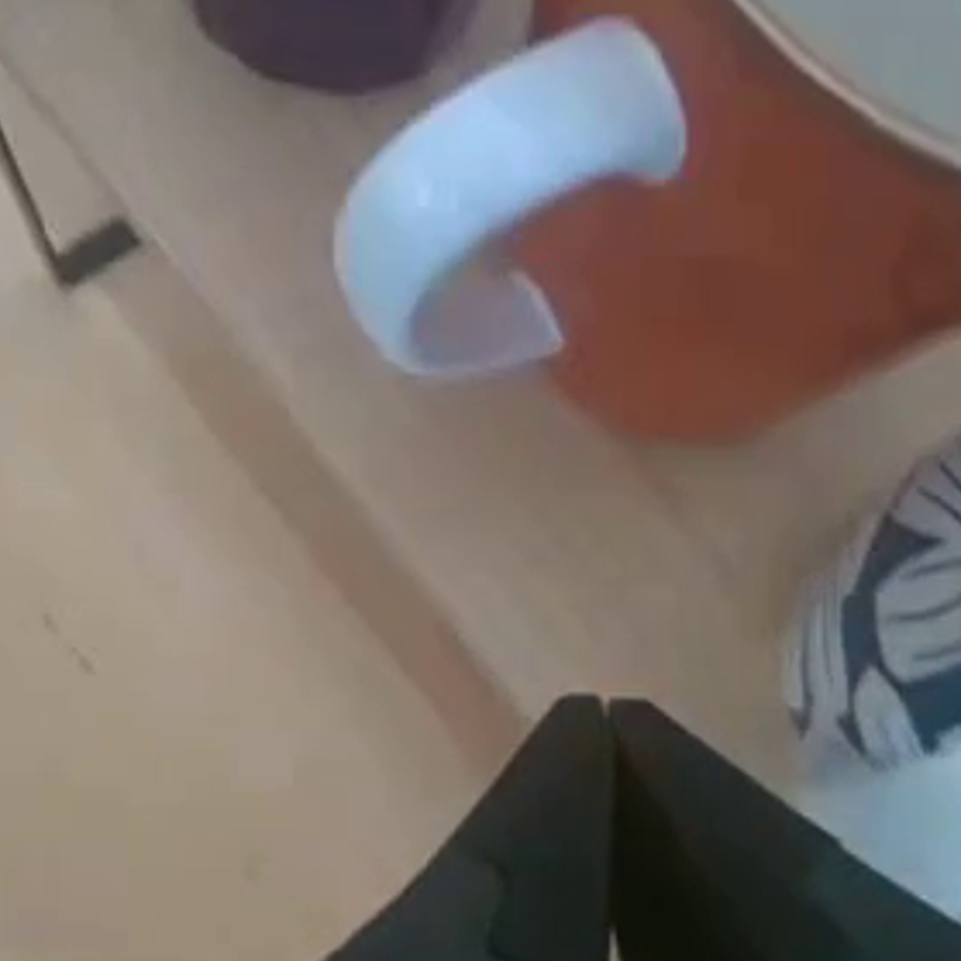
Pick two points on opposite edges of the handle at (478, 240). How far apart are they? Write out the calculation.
Physical span ≈ 4.7 cm
Opposite edges: (375, 344), (660, 59)
Span in pixels = √((660 - 375)² + (344 - 59)²) = 403 px
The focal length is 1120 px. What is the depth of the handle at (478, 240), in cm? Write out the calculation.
Depth = focal length · physical span / span in pixels = 1120 · 4.7 / 403 = 13.1 cm
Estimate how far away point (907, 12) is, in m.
0.115
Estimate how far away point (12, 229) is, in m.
0.359
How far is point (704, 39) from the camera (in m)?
0.115
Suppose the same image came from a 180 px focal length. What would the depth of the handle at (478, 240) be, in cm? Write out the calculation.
Depth = focal length · physical span / span in pixels = 180 · 4.7 / 403 = 2.1 cm
